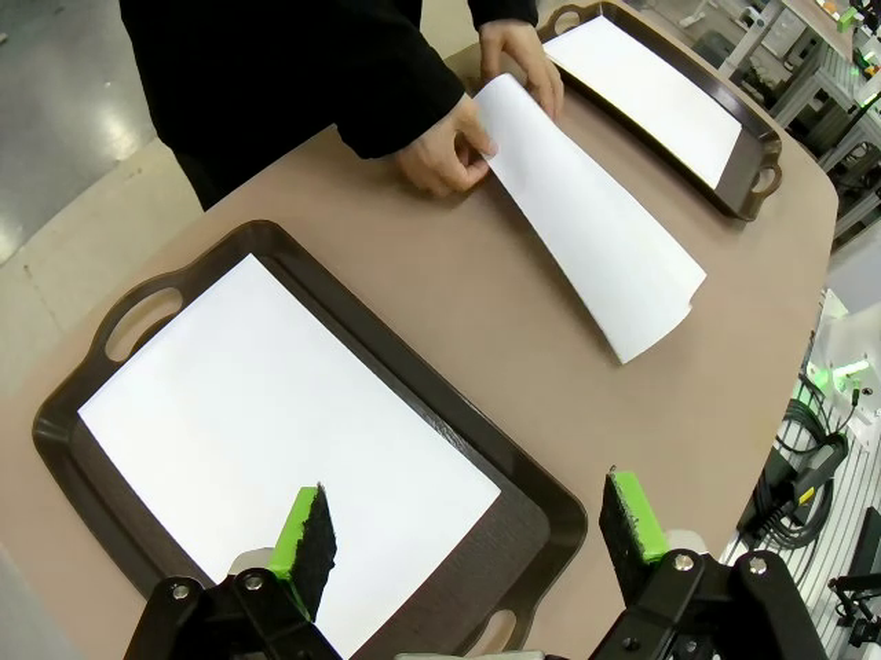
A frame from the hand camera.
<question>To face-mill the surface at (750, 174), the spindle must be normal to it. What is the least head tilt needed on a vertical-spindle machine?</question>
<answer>3°</answer>
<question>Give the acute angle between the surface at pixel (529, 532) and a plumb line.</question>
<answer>88°</answer>
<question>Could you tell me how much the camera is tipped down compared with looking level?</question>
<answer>66°</answer>
